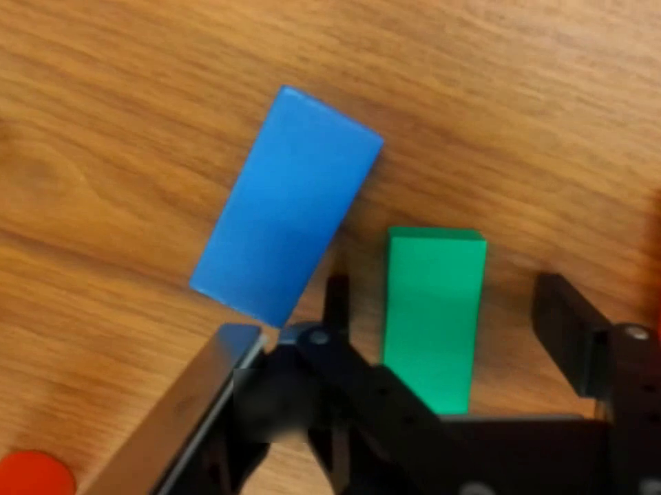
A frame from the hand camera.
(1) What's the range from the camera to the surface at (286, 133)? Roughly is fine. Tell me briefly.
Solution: 13 cm.
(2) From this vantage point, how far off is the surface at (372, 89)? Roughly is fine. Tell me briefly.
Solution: It's 16 cm away.
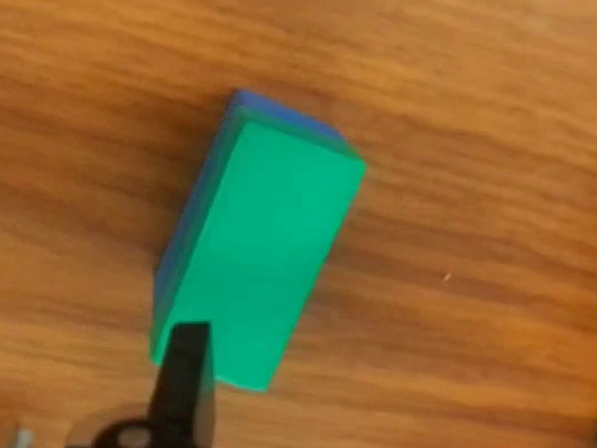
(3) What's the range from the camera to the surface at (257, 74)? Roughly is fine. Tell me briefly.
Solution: 22 cm.
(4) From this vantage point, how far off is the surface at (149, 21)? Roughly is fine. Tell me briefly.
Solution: It's 21 cm away.
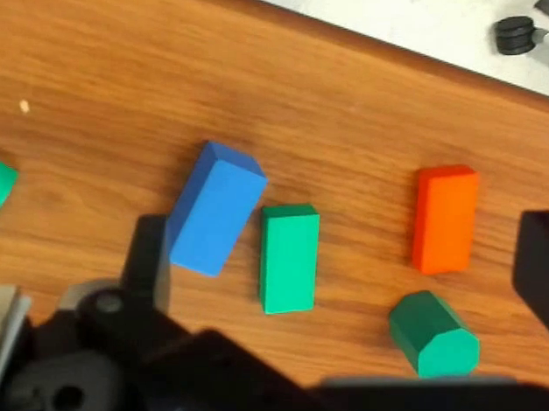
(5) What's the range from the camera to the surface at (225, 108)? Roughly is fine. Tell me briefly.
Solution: 33 cm.
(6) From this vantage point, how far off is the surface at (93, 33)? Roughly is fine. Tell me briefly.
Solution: It's 30 cm away.
